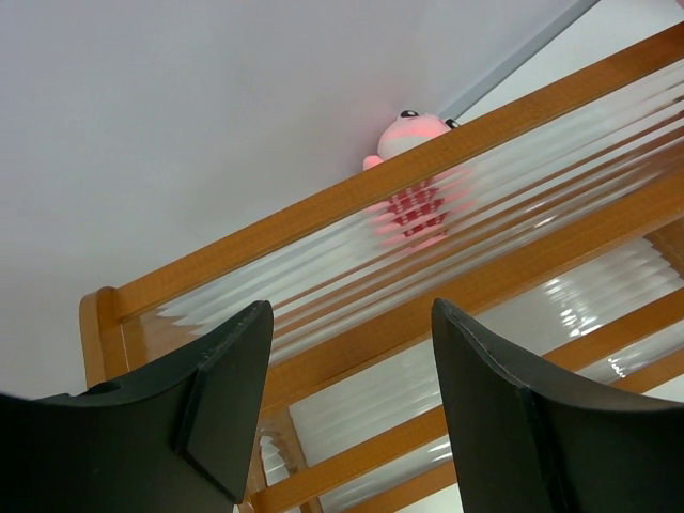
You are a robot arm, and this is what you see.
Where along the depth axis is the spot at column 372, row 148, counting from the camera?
Looks like 0.58m.
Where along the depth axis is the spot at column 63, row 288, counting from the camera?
Looks like 0.40m.
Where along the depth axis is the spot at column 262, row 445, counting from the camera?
Looks like 0.36m.
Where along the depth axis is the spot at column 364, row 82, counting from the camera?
Looks like 0.49m.
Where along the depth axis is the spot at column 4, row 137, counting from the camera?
Looks like 0.29m.
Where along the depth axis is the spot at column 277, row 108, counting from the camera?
Looks like 0.43m.
